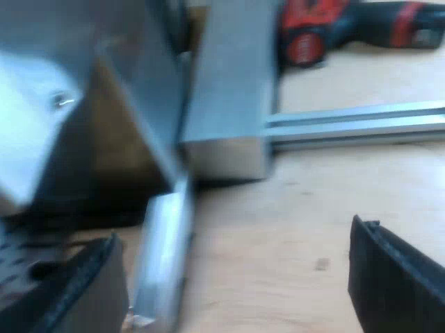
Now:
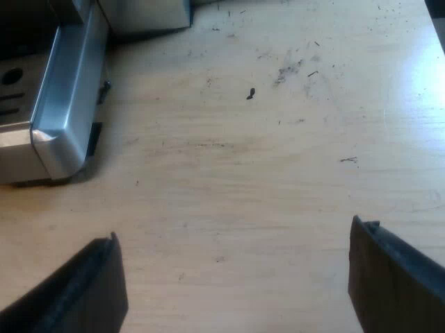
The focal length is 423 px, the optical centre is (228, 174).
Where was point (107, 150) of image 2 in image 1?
[189, 309]
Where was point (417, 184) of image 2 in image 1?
out of view
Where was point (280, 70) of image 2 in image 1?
hidden
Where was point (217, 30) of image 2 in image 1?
[293, 186]
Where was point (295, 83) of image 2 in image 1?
hidden
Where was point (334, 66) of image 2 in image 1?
hidden
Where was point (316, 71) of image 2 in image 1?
hidden
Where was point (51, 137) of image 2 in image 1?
[147, 321]
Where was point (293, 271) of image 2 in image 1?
out of view
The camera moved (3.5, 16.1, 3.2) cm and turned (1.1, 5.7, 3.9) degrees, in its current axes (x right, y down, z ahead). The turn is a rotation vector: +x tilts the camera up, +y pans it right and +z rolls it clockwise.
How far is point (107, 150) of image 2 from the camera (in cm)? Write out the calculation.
Match in image 1: (189, 309)
Lens distortion: small
Corrected for the turn = (189, 309) rotated by (-1.1, -5.7, -3.9) degrees = (155, 324)
Disparity in y = 324 - 150 = 174 px
Pixels from centre = 324 - 174 = 150 px
Depth = (focal length * move down - pixels from centre * move ahead) / disparity = (423 * 16.1 - 150 * 3.2) / 174 = (6810.3 - 480) / 174 = 6330.3 / 174 = 36.4 cm
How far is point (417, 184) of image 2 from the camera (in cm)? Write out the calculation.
Match in image 1: out of view, so can't triangulate
Depth by eye: about 29.4 cm
